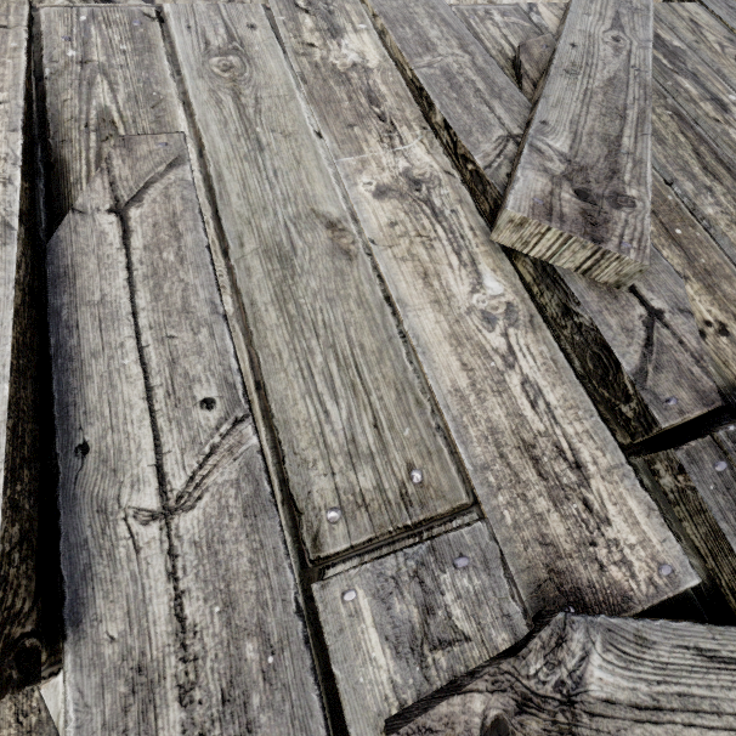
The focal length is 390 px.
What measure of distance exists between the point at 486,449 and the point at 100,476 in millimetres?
1187

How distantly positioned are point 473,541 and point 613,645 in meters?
0.45

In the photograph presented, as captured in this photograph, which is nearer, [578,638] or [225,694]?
[225,694]

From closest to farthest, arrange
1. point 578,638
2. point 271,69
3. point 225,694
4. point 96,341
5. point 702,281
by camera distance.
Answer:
1. point 225,694
2. point 578,638
3. point 96,341
4. point 702,281
5. point 271,69

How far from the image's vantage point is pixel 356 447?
1290 mm

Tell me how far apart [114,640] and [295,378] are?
0.84 meters

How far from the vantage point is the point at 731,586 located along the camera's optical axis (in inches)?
47.6

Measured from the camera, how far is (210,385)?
126 centimetres

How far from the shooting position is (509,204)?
1.46m

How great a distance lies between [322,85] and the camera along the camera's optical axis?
6.68ft

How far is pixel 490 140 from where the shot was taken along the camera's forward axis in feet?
6.19

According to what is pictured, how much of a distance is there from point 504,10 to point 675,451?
3095 millimetres

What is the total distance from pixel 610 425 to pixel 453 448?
0.63m

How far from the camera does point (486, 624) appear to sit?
1.09 metres

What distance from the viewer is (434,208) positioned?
175cm

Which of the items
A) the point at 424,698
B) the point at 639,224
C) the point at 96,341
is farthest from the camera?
the point at 639,224

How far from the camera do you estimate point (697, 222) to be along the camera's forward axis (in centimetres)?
203

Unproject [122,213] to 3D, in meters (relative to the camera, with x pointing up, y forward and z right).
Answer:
(0.60, 1.50, -0.95)

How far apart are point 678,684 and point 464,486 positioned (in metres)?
0.74

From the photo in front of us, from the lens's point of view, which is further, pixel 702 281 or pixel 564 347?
pixel 702 281

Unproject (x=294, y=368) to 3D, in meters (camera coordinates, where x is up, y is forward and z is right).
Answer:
(0.00, 1.37, -0.26)

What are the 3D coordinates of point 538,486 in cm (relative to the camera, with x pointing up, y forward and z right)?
(-39, 129, 57)

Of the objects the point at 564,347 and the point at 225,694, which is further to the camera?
the point at 564,347
